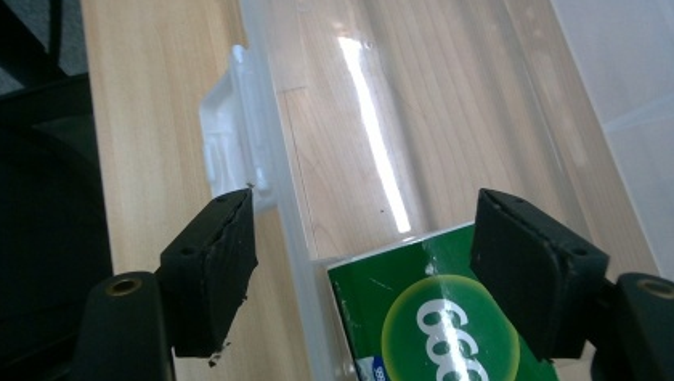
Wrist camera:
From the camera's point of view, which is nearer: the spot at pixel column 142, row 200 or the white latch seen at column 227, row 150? the white latch seen at column 227, row 150
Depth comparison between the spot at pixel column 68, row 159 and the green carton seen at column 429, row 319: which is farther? the spot at pixel column 68, row 159
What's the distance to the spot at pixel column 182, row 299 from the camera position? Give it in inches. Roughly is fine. 3 inches
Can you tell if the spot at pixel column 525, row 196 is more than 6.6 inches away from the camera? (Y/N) Y
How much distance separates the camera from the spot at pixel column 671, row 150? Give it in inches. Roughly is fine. 9 inches
